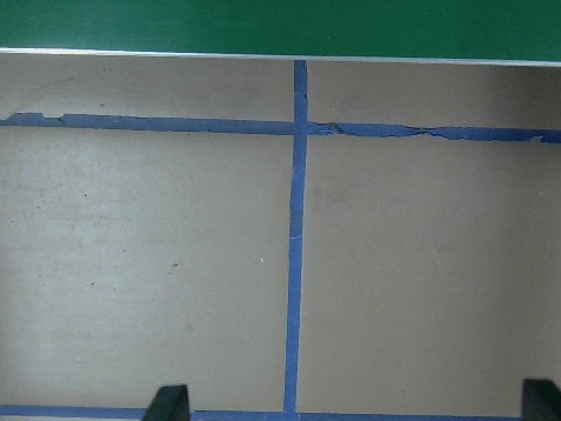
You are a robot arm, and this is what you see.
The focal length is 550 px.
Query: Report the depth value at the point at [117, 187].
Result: Roughly 426 millimeters.
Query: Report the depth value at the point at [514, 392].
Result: Roughly 450 millimeters.
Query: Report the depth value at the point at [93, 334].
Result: Roughly 454 millimeters.
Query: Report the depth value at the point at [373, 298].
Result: Roughly 437 millimeters.
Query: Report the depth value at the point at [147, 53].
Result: Roughly 331 millimeters.
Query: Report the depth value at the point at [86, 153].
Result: Roughly 421 millimeters.
